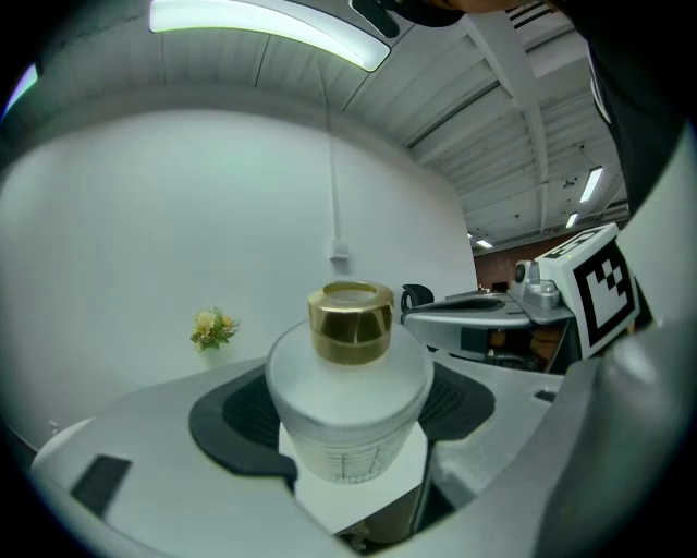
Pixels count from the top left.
Question: Range to the spot at x=240, y=347?
Answer: Maybe 519 mm.

Question: how far is the spot at x=240, y=347 from the spot at x=342, y=129 in real life
Answer: It comes to 1485 mm.

Question: Taking the spot at x=404, y=147 as the closer one, how much farther is the spot at x=443, y=166?
Answer: About 302 mm.

Question: Which is nearest the camera out of the spot at x=342, y=129 and the spot at x=234, y=162?
Answer: The spot at x=234, y=162 is in front.

